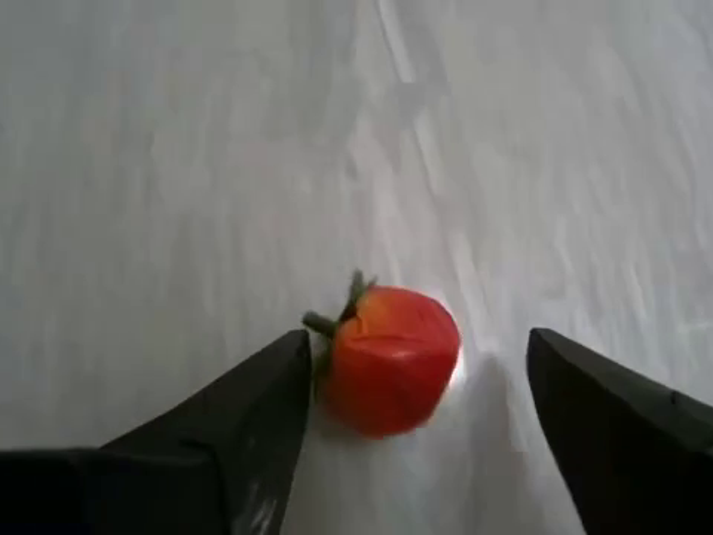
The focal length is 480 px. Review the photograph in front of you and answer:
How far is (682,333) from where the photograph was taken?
0.129 meters

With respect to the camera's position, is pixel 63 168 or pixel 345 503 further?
pixel 63 168

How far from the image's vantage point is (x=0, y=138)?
0.455 ft

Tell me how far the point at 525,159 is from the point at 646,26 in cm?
7.6

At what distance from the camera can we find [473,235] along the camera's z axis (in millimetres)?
136

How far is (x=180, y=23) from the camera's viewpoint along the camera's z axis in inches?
6.11

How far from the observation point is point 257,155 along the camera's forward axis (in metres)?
0.141

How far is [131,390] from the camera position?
11.8cm

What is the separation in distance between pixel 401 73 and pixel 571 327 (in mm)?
93

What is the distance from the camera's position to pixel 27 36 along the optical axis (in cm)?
15.0

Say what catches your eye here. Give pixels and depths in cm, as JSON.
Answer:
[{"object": "red tomato", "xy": [392, 357], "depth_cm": 9.9}]

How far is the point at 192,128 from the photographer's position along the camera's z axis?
5.63 inches

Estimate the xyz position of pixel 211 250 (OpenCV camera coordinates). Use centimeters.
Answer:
(-3.9, -0.5, 13.1)

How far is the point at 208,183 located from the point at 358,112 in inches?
1.96

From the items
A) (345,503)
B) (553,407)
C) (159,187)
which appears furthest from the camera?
(159,187)

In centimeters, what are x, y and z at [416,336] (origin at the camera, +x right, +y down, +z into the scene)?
(1.3, 1.5, 10.3)

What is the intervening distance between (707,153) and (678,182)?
0.017 metres

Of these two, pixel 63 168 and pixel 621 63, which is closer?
pixel 63 168
